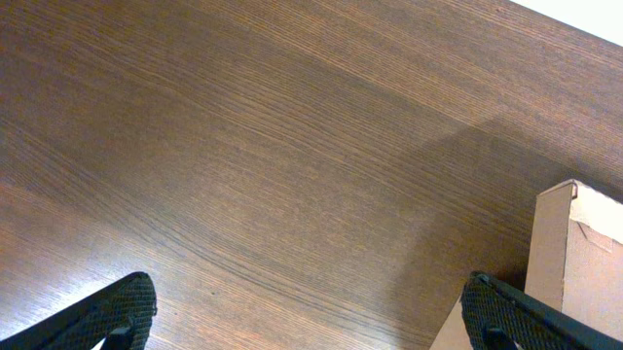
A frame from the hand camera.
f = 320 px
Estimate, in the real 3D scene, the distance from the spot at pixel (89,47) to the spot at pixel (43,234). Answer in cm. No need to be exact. Looks like 23 cm.
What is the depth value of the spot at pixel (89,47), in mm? The depth is 365 mm.
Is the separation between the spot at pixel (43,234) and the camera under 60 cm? Yes
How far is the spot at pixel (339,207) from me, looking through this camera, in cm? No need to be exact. About 36 cm.
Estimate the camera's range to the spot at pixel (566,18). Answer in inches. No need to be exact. 14 in.
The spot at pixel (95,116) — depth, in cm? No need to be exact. I'd say 37 cm.
